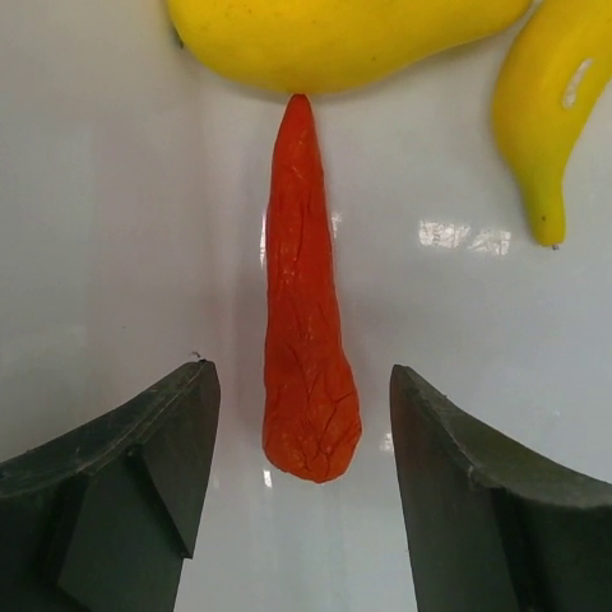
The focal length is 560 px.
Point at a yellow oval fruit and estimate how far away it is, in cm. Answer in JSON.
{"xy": [282, 45], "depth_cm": 16.9}
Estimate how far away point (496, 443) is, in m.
0.091
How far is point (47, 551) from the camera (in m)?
0.061
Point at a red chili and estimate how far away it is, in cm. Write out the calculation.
Pixel: (313, 427)
Endpoints: (311, 479), (316, 135)
Apparent size = √((316 - 311)² + (479 - 135)²) = 344 px
Real size ≈ 12.6 cm
Distance = focal length · real size / apparent size = 560 · 12.6 / 344 = 20.5 cm
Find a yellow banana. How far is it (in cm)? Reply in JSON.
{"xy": [579, 37], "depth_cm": 16.9}
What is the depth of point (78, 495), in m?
0.069
